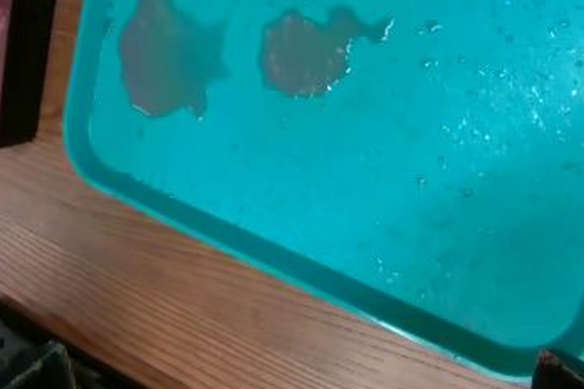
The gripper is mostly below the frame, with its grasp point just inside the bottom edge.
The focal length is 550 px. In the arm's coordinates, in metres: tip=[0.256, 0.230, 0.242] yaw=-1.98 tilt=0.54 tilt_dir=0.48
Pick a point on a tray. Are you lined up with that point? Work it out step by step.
Tray: at (398, 62)
Going straight down, the gripper lands at: (481, 200)
Error right in the picture ≈ -0.051 m
Error up in the picture ≈ 0.082 m
Picture right, in the arm's axes = (cos(yaw), sin(yaw)) = (cos(-1.98), sin(-1.98)) = (-0.398, -0.917)
Picture up, in the arm's axes = (-sin(yaw), cos(yaw)) = (0.917, -0.398)
Move = error right * picture right + error up * picture up = -0.051 * (-0.398, -0.917) + 0.082 * (0.917, -0.398) = (0.095, 0.014) m
Goal = tip + move = (0.256, 0.230) + (0.095, 0.014) = (0.351, 0.244) m
Length of the move = sqrt(0.095^2 + 0.014^2) = 0.096 m
Lined up (within 0.02 m)? 0.096 >= 0.02, so no
